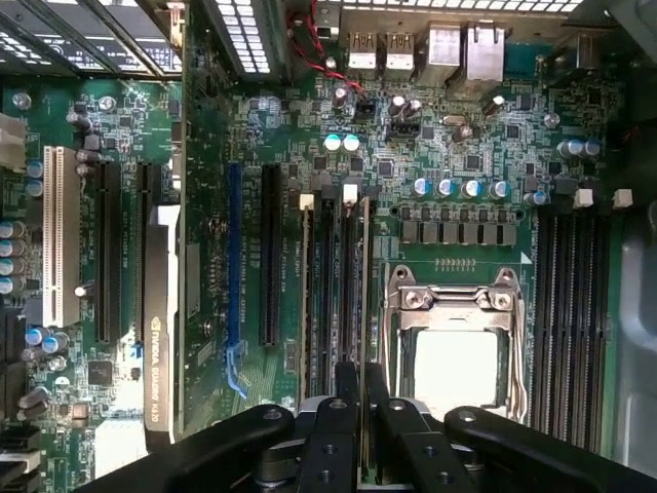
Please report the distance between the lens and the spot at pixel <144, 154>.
8.0 inches
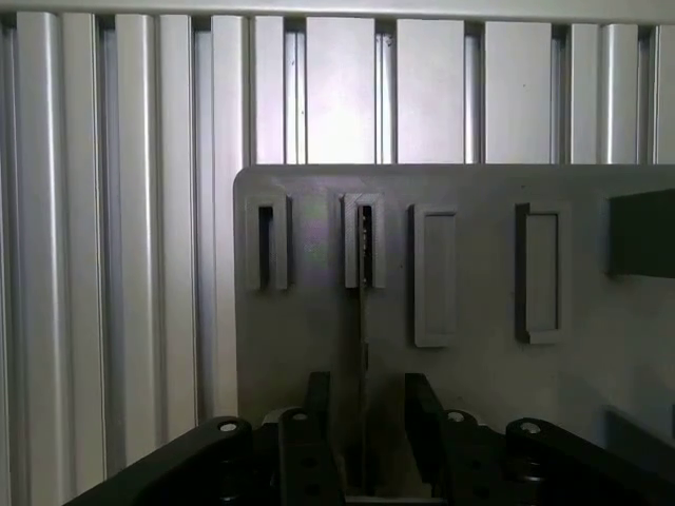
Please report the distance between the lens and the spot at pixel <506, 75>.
7.2 inches
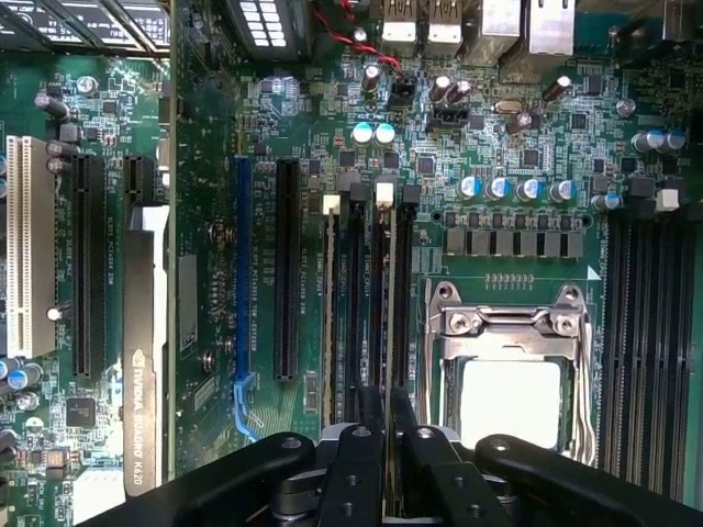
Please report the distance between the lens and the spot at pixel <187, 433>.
4.9 inches
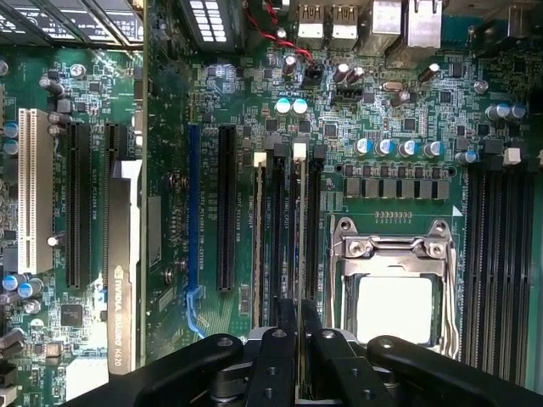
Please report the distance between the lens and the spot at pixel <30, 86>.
7.2 inches
